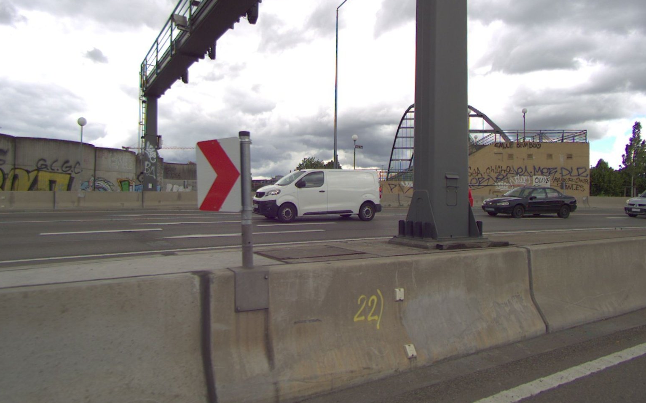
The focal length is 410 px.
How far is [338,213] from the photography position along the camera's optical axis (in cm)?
1730

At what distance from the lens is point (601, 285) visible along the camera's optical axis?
17.8 ft

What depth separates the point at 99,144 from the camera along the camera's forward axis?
85.9 ft

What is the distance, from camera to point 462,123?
4835 millimetres

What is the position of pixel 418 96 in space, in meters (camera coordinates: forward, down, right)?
(4.62, -1.12, 1.04)

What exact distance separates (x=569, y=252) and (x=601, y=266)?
795mm

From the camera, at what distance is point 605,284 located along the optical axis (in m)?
5.46

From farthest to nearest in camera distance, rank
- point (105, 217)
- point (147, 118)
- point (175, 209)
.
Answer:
point (147, 118) → point (175, 209) → point (105, 217)

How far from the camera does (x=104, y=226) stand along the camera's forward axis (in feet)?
37.3

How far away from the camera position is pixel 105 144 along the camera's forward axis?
86.8ft

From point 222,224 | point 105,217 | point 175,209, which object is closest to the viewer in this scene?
point 222,224

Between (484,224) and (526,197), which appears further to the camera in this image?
(526,197)

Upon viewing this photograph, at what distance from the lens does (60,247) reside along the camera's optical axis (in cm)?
797

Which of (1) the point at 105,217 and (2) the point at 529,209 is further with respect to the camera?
(2) the point at 529,209

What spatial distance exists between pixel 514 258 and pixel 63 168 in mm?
25074

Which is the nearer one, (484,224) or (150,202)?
(484,224)

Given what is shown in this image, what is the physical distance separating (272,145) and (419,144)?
7.74 feet

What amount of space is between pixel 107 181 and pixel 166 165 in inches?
461

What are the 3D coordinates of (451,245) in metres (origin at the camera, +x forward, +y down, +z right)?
(4.39, 0.43, 1.31)

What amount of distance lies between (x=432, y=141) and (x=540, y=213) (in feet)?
58.9

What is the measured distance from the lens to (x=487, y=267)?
4227 millimetres

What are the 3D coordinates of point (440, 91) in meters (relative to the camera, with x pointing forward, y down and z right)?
(4.64, -1.17, 1.28)

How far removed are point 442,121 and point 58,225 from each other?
36.5 ft
